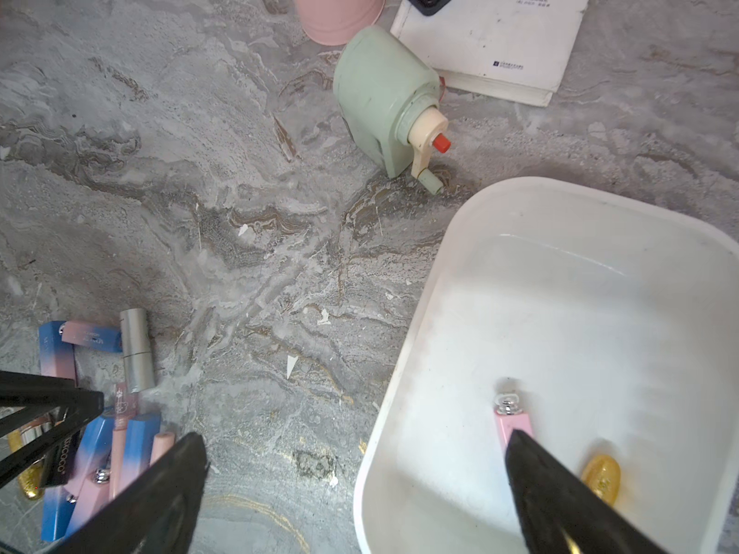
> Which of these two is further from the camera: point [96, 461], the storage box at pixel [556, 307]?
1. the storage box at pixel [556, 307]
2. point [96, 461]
2.
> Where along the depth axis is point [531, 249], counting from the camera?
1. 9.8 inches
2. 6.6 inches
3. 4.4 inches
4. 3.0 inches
1.
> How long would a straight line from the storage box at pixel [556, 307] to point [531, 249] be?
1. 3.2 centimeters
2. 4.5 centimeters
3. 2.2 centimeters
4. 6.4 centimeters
2.
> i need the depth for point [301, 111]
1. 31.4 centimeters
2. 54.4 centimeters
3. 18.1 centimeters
1.
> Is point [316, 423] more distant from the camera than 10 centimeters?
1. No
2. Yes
2.
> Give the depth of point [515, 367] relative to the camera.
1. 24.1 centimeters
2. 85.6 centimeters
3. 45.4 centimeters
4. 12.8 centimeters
1.
